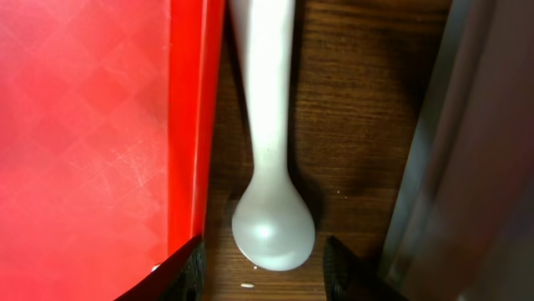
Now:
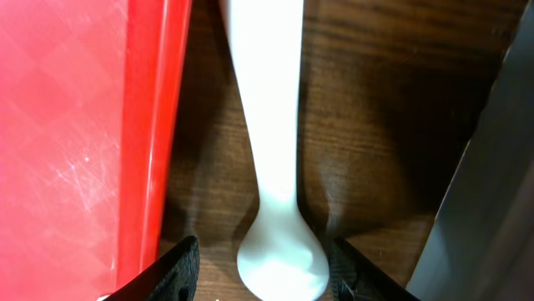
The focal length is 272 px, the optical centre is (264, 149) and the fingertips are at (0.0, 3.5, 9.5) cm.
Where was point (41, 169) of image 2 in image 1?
[104, 152]
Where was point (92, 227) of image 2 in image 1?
[146, 201]
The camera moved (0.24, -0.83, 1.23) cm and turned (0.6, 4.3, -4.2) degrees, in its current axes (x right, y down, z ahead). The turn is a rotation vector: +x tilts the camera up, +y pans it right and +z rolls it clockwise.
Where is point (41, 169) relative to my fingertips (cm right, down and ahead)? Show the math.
Match in image 1: (104, 152)
Lens distortion: small
Corrected for the turn = (104, 152) rotated by (-0.6, -4.3, 4.2) degrees = (75, 142)
Parallax in x = 75 - 41 = 34 px
Pixels from centre = 75 - 264 = -189 px
Depth = (focal length · move right - pixels from centre · move ahead) / parallax = (272 · 0.24 - (-189) · 1.23) / 34 = (65.28 - (-232.47)) / 34 = 297.75 / 34 = 8.8 cm
Right of the camera = (x - centre x) · depth / focal length = (41 - 264) · 8.8 / 272 = -7.2 cm
Down from the camera = (y - centre y) · depth / focal length = (169 - 149) · 8.8 / 272 = 0.6 cm
From the fingertips = (right, down, depth) - fingertips = (-7.2, 0.6, 8.8) - (0.0, 3.5, 9.5) = (-7.2, -2.9, -0.7) cm
Between the fingers? no
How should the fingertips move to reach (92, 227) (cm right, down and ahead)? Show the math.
Match in image 1: (146, 201)
Lens distortion: small
Corrected for the turn = (146, 201) rotated by (-0.6, -4.3, 4.2) degrees = (117, 196)
Parallax in y = 196 - 227 = -31 px
Pixels from centre = 196 - 149 = 47 px
Depth = (focal length · move down - pixels from centre · move ahead) / parallax = (272 · (-0.83) - 47 · 1.23) / (-31) = (-225.76 - 57.81) / (-31) = -283.57 / (-31) = 9.1 cm
Right of the camera = (x - centre x) · depth / focal length = (92 - 264) · 9.1 / 272 = -5.8 cm
Down from the camera = (y - centre y) · depth / focal length = (227 - 149) · 9.1 / 272 = 2.6 cm
From the fingertips = (right, down, depth) - fingertips = (-5.8, 2.6, 9.1) - (0.0, 3.5, 9.5) = (-5.8, -0.9, -0.4) cm
Between the fingers? no
